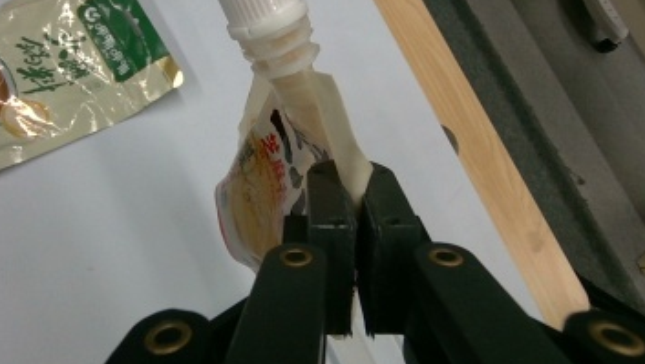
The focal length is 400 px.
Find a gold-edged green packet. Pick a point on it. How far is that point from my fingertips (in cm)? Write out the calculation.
Where the fingertips would meet: at (342, 191), depth: about 11.2 cm
Gold-edged green packet: at (46, 70), depth: about 30.3 cm
Ahead = object depth - fingertip depth = 30.3 - 11.2 = 19.1 cm
Right of the fingertips: about -21.3 cm
Down from the fingertips: about -8.2 cm
Distance = sqrt(ahead^2 + right^2 + down^2) = sqrt(19.1^2 + (-21.3)^2 + (-8.2)^2) = 29.8 cm
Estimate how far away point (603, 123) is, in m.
1.46
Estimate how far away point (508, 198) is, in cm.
45.1
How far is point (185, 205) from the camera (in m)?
0.32
